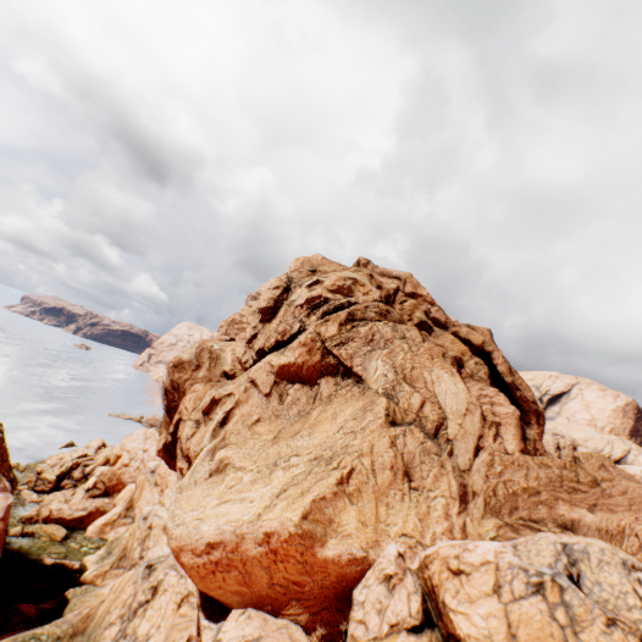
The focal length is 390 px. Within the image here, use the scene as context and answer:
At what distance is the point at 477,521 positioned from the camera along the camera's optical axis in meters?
23.2

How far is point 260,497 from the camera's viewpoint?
73.3 feet

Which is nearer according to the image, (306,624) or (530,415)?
(306,624)

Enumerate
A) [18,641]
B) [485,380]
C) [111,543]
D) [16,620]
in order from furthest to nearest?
[111,543], [485,380], [16,620], [18,641]

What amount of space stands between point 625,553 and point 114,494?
5320 centimetres

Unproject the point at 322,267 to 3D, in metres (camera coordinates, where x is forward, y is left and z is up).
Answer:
(36.77, -0.21, 4.96)

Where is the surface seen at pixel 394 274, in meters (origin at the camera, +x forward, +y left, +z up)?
(37.70, -7.19, 4.49)

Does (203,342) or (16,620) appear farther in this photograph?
(203,342)

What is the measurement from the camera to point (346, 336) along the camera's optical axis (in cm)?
2968

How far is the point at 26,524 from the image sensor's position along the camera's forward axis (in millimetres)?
43467

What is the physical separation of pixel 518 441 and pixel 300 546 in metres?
19.7

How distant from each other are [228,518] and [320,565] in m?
5.42

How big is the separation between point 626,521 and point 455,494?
8.50 metres

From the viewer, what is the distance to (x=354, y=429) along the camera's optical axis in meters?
25.1

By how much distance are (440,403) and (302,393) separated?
32.9 feet

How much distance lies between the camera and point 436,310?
37.4 metres

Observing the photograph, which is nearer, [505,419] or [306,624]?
[306,624]

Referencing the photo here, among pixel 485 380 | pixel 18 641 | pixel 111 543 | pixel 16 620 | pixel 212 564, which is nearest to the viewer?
pixel 212 564

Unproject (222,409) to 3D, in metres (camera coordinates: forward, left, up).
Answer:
(27.46, 6.83, -6.21)

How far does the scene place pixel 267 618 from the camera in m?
20.7

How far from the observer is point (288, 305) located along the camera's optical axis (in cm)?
3194

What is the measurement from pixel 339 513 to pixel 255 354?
46.9 feet

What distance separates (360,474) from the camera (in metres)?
23.0
